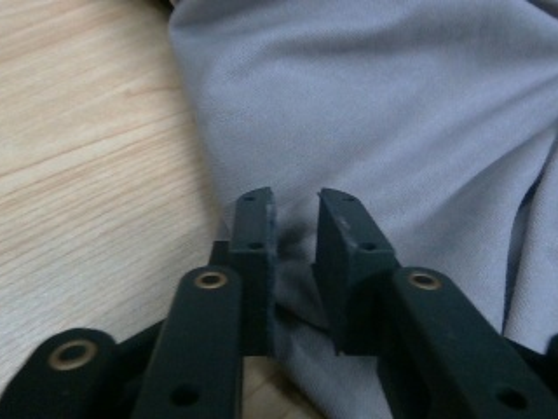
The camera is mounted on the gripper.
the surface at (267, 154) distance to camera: 0.111 m
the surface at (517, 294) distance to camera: 0.105 m
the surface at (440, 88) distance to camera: 0.147 m
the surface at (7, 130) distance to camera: 0.121 m
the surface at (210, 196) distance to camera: 0.113 m
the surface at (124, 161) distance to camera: 0.123 m
